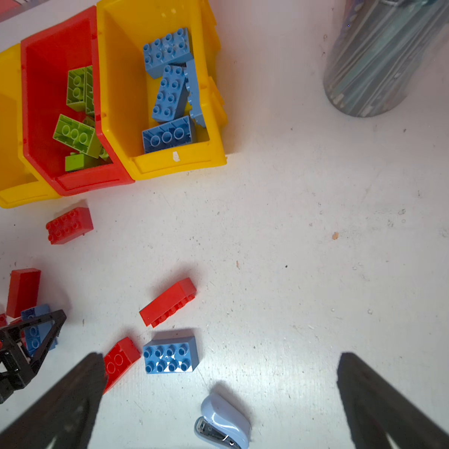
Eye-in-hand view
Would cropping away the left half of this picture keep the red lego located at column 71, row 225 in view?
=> no
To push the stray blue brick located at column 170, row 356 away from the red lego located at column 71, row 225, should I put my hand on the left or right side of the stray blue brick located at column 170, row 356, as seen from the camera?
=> left
